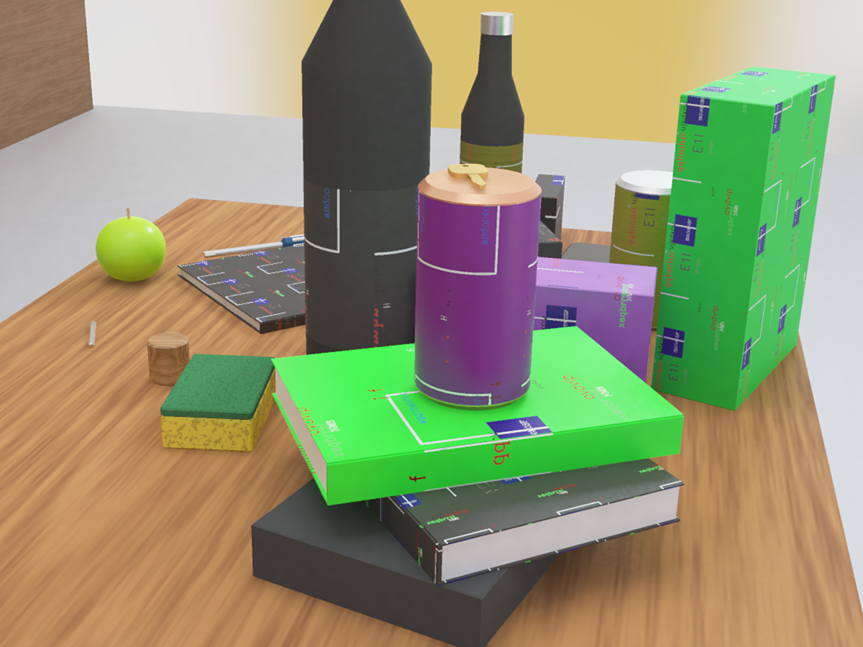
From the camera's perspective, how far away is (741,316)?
2.684 feet

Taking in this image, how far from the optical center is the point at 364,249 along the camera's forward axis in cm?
79.9

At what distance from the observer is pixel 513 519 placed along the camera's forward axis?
1.932ft

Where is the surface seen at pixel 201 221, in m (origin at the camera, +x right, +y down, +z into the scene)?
(-0.243, -0.108, 1.250)

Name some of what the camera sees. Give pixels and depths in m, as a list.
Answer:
- can (475, 288): 0.619 m
- cylinder (167, 357): 0.851 m

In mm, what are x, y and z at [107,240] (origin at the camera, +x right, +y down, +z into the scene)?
(-284, -73, 1039)

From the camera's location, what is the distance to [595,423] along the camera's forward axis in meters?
0.638

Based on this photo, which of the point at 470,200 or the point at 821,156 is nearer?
the point at 470,200

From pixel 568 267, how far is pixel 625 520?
0.259 metres

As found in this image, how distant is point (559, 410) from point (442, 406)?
2.53 inches

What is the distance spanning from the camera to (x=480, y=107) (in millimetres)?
1090

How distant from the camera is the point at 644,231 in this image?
3.121 feet

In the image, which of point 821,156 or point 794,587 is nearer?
point 794,587

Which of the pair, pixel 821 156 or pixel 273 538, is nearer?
pixel 273 538

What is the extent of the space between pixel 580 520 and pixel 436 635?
0.093 meters

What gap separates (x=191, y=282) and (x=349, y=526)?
1.633ft

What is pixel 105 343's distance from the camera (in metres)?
0.933

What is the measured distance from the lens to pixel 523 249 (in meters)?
0.621
